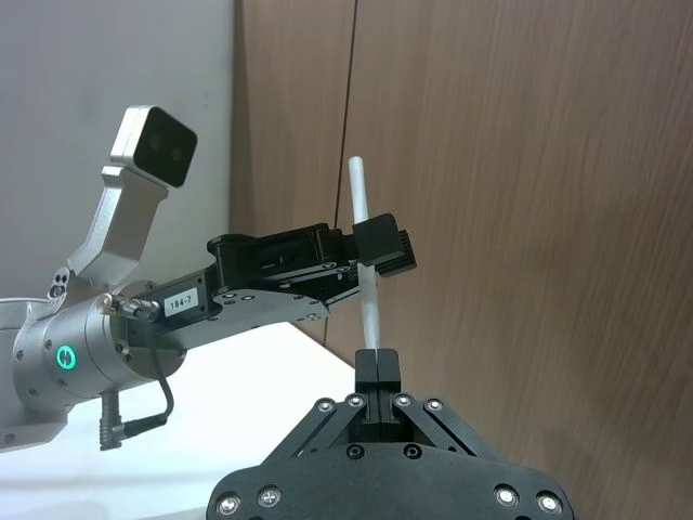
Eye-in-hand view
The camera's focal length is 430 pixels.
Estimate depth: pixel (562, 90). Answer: Maybe 37.5 cm.
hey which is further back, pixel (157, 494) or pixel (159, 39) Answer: Pixel (159, 39) is farther.
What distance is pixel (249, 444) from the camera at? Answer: It's roughly 48.0 cm from the lens.
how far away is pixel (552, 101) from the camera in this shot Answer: That's 38.3 cm.
